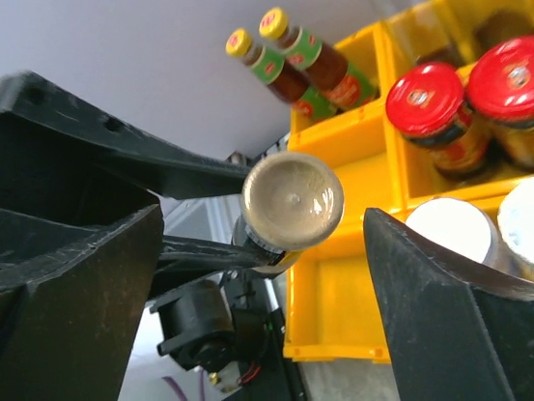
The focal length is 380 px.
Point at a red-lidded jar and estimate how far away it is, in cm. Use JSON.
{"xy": [427, 108], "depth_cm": 30.4}
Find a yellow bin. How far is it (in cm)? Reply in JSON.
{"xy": [381, 171], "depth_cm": 46.3}
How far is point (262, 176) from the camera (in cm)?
14.8
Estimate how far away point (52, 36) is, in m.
0.44
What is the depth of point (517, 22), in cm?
38.4
